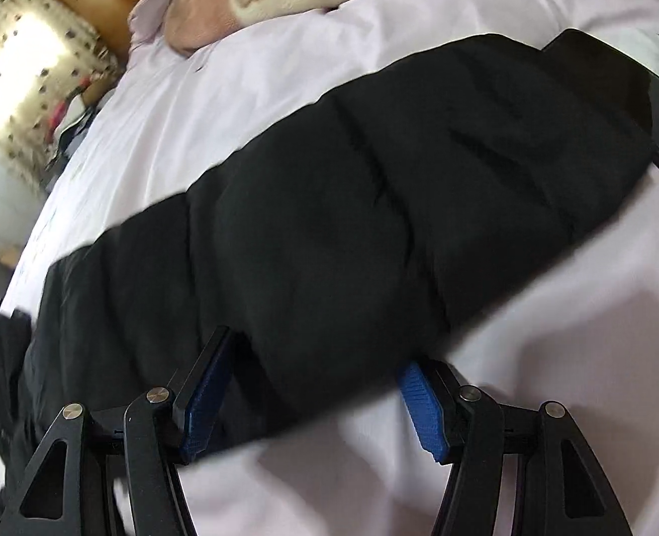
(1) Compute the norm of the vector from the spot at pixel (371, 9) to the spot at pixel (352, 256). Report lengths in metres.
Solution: 0.200 m
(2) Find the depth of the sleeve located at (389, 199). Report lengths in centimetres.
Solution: 10.1 cm
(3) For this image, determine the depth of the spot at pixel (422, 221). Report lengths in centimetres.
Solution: 9.3 cm
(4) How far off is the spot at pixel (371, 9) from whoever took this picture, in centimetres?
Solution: 16.8 cm
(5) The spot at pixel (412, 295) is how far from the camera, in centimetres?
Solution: 8.9 cm
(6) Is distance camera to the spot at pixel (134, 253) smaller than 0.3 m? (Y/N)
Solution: Y
